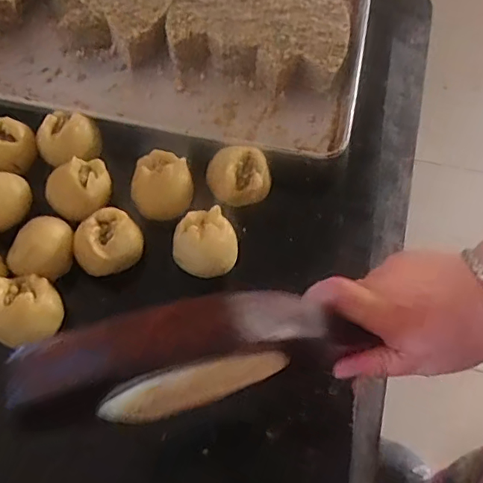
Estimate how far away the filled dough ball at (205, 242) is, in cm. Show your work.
Edges: (215, 205), (215, 278)
Actual size ~ 8.2 cm
Apparent size = 278 - 205 = 73 px
Focal length ~ 520 px
Distance from the camera = focal length * actual size / apparent size = 520 * 8.2 / 73 = 58.4 cm
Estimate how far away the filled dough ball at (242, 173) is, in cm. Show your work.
Edges: (205, 178), (271, 178)
Actual size ~ 8.0 cm
Apparent size = 271 - 205 = 66 px
Distance from the camera = focal length * actual size / apparent size = 520 * 8.0 / 66 = 63.0 cm
